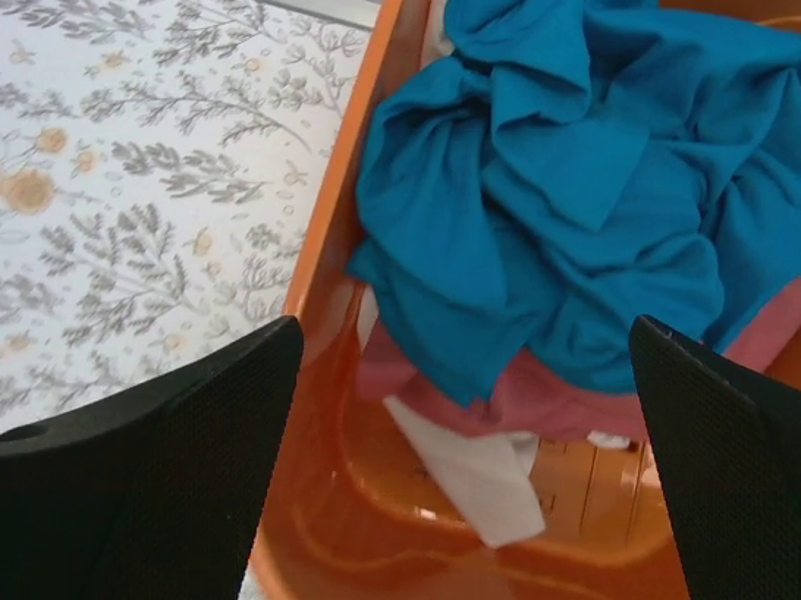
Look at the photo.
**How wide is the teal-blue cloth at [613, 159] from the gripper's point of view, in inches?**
7.4 inches

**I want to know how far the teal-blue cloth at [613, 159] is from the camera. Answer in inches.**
9.6 inches

